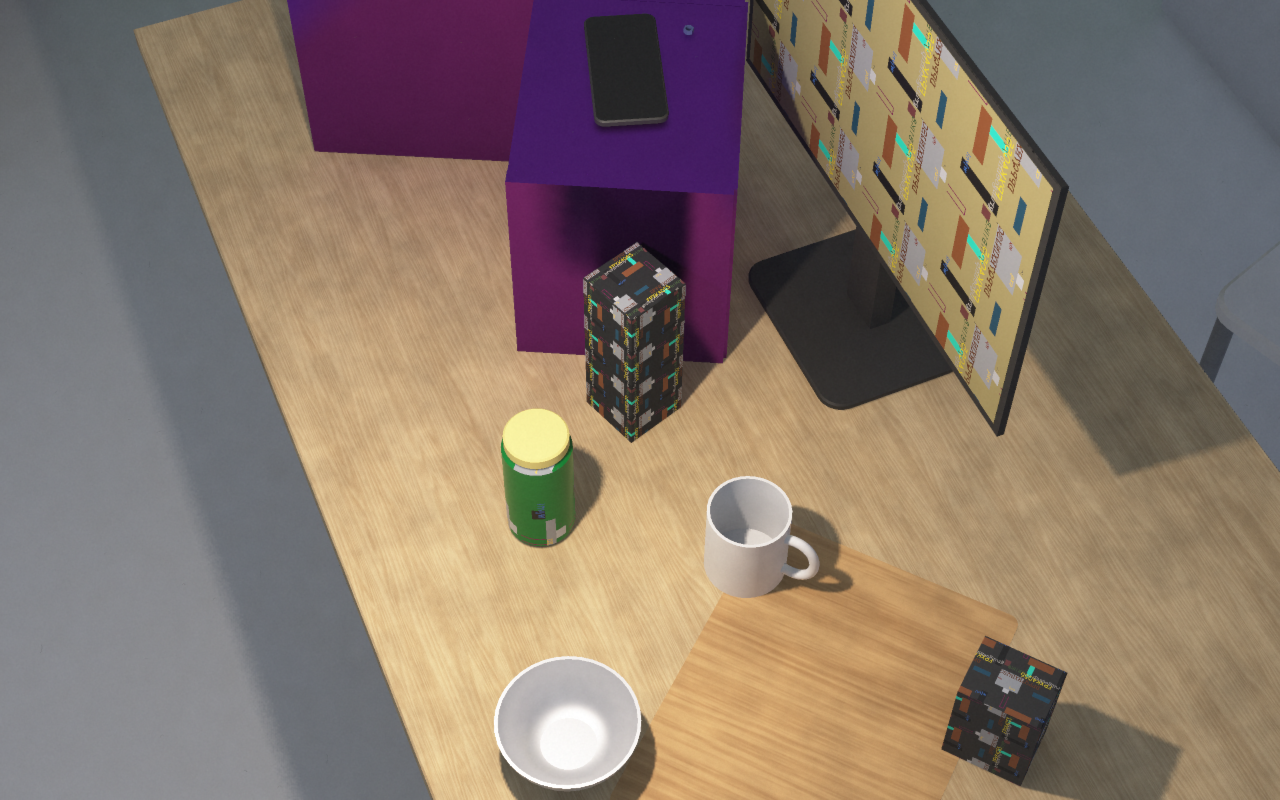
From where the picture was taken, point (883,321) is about 2.1 m away.
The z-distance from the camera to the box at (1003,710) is 1.7 m.
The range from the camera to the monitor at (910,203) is 1.9 m.
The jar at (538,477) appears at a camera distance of 1.9 m.
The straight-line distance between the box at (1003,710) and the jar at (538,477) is 0.5 m.
